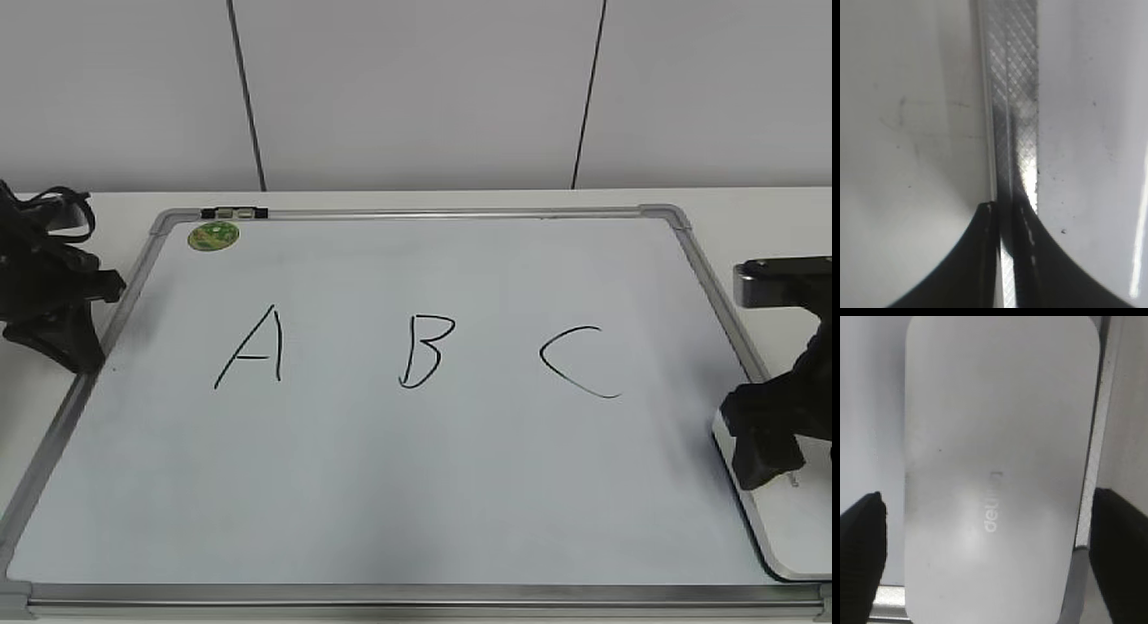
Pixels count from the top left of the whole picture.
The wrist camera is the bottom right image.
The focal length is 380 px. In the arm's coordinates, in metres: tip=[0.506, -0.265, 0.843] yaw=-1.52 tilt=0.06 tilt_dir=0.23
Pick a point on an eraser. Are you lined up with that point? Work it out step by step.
Eraser: pixel (1000, 421)
Going straight down, the gripper lands at: (986, 502)
Offset right in the image ≈ 0.004 m
Offset up in the image ≈ 0.028 m
Image right, in the arm's axes = (cos(yaw), sin(yaw)) = (cos(-1.52), sin(-1.52)) = (0.051, -0.999)
Image up, in the arm's axes = (-sin(yaw), cos(yaw)) = (0.999, 0.051)
Move = offset right * image right + offset up * image up = 0.004 * (0.051, -0.999) + 0.028 * (0.999, 0.051) = (0.028, -0.003) m
Goal = tip + move = (0.506, -0.265) + (0.028, -0.003) = (0.534, -0.268) m
Distance to move = sqrt(0.028^2 + (-0.003)^2) = 0.028 m
Lined up (within 0.02 m)? 0.028 >= 0.02, so no
